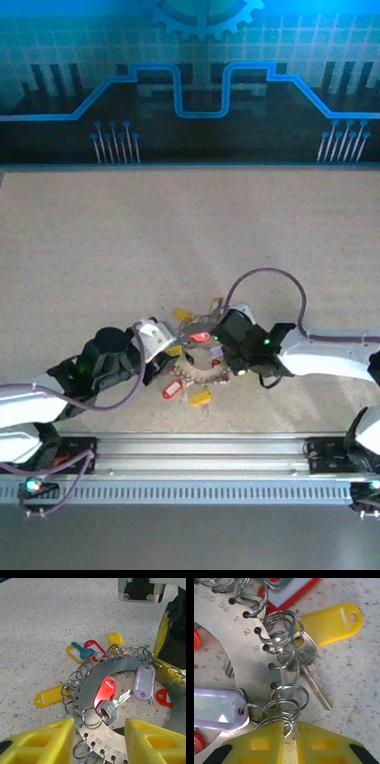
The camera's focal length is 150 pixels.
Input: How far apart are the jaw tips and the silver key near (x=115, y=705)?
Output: 8.4 centimeters
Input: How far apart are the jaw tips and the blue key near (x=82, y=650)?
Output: 15.9 centimeters
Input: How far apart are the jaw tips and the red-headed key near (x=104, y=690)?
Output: 8.9 centimeters
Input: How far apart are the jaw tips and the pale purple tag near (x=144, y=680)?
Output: 11.3 centimeters
